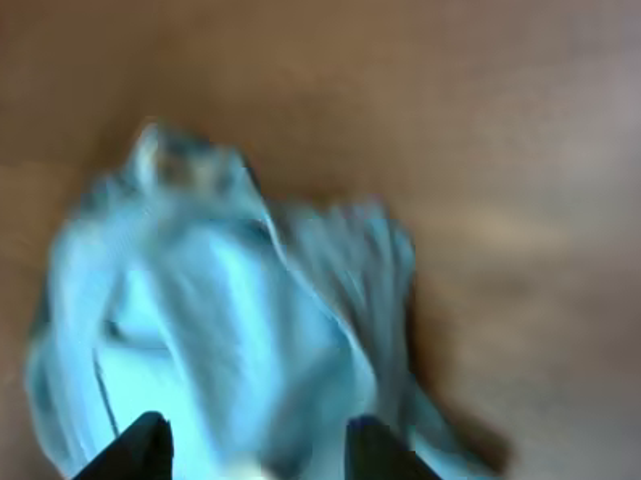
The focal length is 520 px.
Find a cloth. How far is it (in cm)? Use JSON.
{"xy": [219, 322], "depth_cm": 17.0}
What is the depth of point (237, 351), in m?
0.167
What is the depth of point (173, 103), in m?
0.260
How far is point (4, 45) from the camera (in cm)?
36.3
